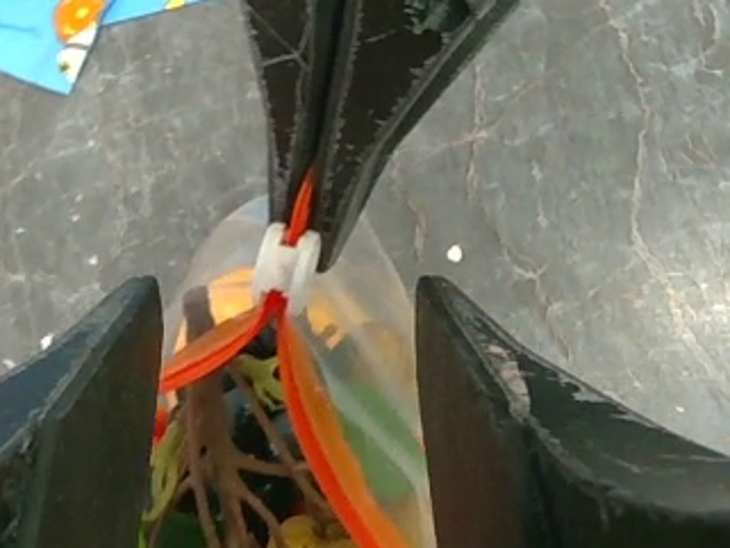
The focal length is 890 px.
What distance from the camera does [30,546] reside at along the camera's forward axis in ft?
0.247

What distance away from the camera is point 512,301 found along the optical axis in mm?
389

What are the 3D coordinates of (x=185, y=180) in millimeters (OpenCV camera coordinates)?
(-90, -46, 435)

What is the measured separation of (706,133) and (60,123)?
318mm

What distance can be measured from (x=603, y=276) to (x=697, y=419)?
0.066 m

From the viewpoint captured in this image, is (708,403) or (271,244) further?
(708,403)

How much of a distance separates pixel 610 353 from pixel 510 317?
0.140ft

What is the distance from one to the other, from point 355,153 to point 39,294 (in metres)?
0.334

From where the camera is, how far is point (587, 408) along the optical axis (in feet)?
0.306

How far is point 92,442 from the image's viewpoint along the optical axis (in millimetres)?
96

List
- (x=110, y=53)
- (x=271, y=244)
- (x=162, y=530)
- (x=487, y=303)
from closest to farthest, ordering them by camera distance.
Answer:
(x=271, y=244)
(x=162, y=530)
(x=487, y=303)
(x=110, y=53)

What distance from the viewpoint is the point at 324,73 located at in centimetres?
14.0

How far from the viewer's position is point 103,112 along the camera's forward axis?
454mm

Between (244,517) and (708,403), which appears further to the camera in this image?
(708,403)

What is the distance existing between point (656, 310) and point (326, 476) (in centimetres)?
25.0

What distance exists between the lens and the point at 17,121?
46.5 centimetres

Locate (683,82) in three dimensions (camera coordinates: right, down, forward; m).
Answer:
(0.139, -0.084, 0.393)

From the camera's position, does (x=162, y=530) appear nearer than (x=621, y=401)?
Yes

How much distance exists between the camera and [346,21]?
0.129 meters

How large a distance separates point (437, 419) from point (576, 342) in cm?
26.8

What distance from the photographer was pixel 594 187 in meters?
0.392

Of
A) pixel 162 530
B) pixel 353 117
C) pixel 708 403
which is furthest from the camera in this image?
pixel 708 403

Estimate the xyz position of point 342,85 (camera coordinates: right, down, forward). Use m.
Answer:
(-0.004, -0.030, 0.138)
